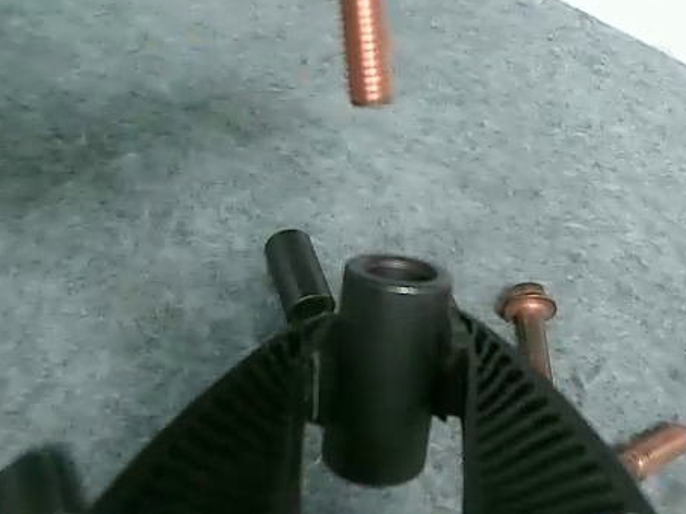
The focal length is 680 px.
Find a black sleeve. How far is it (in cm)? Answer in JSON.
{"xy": [380, 387], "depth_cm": 11.4}
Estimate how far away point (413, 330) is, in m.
0.113
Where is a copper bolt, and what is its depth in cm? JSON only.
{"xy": [363, 3], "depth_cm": 13.7}
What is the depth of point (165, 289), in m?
0.240
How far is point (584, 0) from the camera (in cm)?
48.5
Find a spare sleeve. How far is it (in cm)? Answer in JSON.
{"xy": [298, 274], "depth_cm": 24.2}
